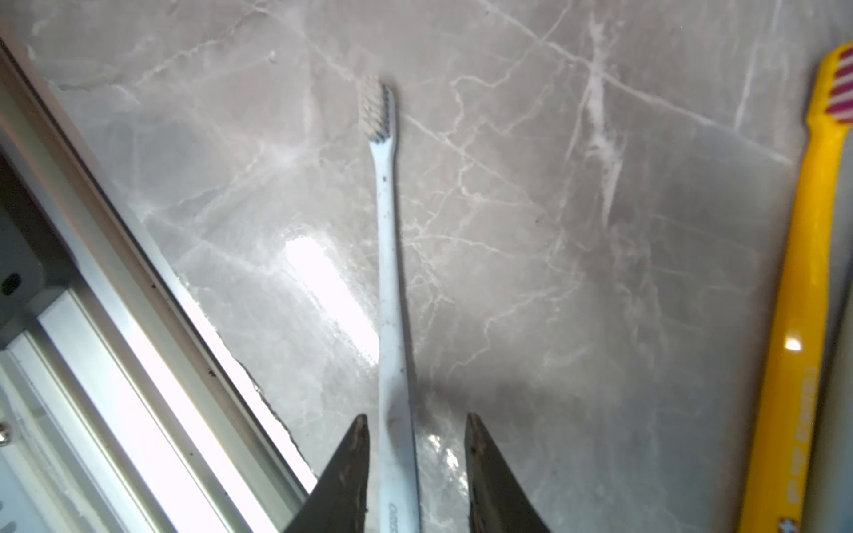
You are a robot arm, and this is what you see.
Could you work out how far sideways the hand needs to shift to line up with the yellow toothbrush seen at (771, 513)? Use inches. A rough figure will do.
5 in to the right.
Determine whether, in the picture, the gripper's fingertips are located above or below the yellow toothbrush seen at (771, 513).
Above.
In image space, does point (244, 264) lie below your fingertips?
No.
